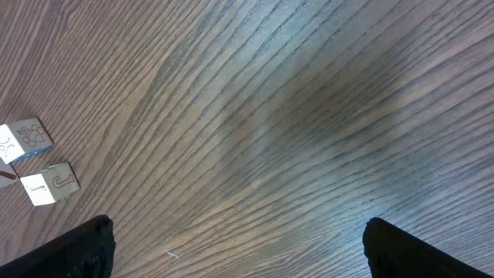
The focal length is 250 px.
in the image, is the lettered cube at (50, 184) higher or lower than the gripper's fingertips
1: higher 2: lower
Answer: 1
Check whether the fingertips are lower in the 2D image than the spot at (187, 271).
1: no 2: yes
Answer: 1
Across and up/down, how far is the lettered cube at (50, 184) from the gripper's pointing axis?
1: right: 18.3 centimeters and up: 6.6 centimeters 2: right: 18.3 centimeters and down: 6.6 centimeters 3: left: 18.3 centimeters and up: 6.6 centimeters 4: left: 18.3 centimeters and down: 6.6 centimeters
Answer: 4
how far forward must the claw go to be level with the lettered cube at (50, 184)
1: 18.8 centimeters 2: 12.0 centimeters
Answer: 2
